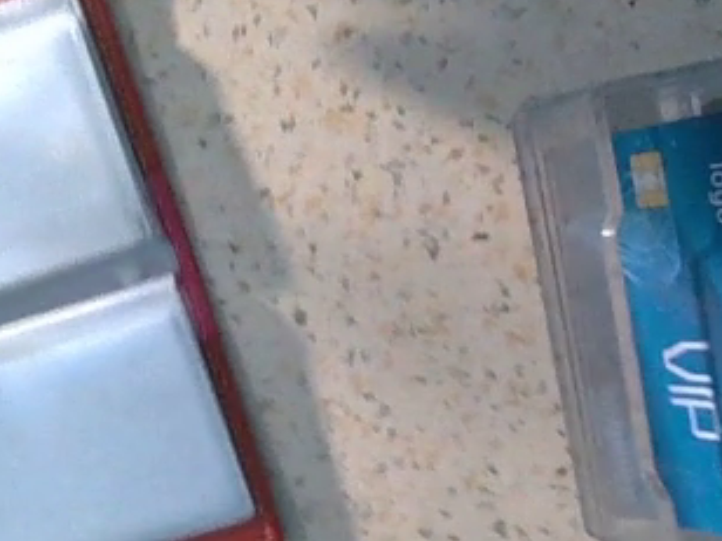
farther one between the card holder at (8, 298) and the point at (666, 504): card holder at (8, 298)
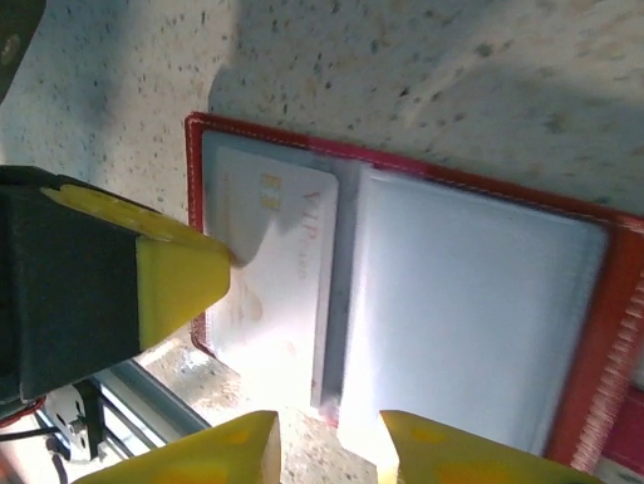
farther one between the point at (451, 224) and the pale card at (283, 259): pale card at (283, 259)
